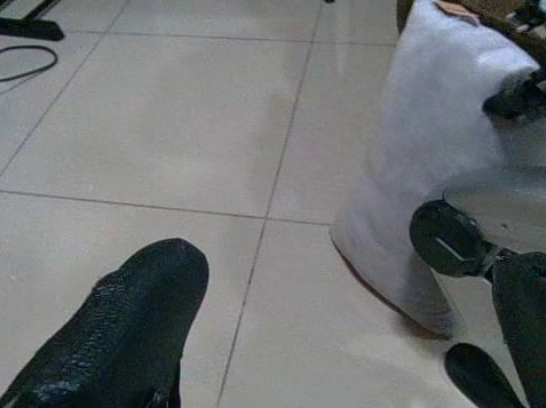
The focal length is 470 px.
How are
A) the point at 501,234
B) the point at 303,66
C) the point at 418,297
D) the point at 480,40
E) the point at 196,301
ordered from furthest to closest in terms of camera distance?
the point at 303,66
the point at 418,297
the point at 480,40
the point at 501,234
the point at 196,301

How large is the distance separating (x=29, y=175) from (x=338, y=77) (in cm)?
69.2

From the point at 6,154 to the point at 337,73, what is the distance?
0.737 meters

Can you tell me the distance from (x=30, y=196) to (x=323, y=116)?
0.611 m

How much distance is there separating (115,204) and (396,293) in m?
0.551

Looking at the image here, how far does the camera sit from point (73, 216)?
90.5cm

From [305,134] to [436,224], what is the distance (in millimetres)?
548

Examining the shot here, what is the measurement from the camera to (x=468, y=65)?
51.5 cm

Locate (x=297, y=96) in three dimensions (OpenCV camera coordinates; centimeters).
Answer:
(5.5, -23.9, 105.5)

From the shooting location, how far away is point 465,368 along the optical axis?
651 mm

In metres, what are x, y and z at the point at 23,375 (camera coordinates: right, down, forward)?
(-0.033, 0.023, 0.064)

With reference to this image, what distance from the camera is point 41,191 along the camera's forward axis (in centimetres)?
95.1

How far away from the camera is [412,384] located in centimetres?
65.7

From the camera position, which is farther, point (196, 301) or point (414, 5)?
point (414, 5)

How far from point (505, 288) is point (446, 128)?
473mm

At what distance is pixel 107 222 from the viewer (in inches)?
35.06

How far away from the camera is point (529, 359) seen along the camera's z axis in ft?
0.279

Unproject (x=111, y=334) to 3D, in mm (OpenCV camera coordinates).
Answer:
(-23, 18, 66)

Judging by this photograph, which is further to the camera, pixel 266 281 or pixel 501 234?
pixel 266 281

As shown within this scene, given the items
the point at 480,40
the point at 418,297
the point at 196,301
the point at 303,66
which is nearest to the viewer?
the point at 196,301

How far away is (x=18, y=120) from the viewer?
1083 mm

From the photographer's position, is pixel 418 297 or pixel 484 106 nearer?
pixel 484 106

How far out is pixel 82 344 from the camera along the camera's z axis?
65 millimetres
